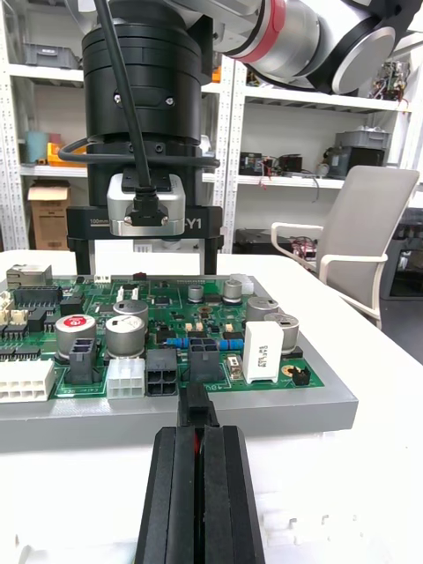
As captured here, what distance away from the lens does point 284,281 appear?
0.706 m

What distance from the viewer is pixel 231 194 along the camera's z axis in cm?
227.1

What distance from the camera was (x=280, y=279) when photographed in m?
0.711

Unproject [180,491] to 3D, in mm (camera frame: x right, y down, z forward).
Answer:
(-7, 50, 81)

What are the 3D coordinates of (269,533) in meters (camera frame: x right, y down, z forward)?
(0.027, 0.113, 0.152)

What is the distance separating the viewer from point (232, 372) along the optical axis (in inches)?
6.03

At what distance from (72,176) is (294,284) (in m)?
2.188

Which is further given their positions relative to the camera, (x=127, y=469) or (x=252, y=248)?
(x=252, y=248)

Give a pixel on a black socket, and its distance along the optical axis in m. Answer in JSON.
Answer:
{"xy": [162, 383], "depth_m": 0.138}

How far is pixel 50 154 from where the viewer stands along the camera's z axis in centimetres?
224.9

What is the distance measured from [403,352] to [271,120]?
8.733 feet

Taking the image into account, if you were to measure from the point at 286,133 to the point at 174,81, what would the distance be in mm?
2811

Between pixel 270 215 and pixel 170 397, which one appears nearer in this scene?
pixel 170 397

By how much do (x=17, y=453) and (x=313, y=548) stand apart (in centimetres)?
13.4

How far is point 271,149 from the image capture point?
9.166ft

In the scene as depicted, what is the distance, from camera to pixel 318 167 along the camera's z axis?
112.33 inches

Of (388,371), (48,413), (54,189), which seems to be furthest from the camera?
(54,189)

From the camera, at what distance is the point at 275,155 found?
9.228ft
